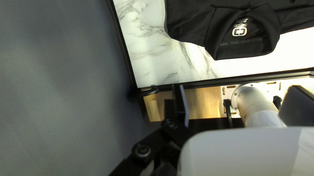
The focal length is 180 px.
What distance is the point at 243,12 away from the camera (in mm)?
472

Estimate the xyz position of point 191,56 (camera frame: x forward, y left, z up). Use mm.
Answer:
(576, -110, 116)

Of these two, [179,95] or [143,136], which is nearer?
[179,95]

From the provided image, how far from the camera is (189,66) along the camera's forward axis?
591mm

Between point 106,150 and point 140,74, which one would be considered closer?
point 106,150

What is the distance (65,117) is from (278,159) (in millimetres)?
386

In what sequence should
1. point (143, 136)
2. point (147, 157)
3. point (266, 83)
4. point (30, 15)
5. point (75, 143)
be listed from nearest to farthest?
point (147, 157) < point (30, 15) < point (75, 143) < point (266, 83) < point (143, 136)

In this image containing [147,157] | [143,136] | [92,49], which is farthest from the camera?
[143,136]

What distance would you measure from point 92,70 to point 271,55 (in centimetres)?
51.6

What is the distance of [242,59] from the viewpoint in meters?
0.546

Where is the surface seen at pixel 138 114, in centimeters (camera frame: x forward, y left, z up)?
(72.1, 8.0, -9.1)

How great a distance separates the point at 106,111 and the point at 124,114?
0.339 feet

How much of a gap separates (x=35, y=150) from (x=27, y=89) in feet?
0.343

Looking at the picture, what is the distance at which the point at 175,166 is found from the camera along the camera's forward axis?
0.335 feet

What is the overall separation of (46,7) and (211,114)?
57.8 cm

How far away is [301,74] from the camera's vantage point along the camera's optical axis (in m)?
0.527

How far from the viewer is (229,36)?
0.507 meters

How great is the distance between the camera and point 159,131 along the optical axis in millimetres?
102

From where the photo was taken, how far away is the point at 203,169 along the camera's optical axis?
0.209 ft

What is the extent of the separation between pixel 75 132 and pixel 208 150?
0.387 meters

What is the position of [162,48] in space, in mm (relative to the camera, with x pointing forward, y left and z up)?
(582, -16, 146)

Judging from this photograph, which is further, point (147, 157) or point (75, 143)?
point (75, 143)

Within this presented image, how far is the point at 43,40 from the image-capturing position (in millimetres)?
335
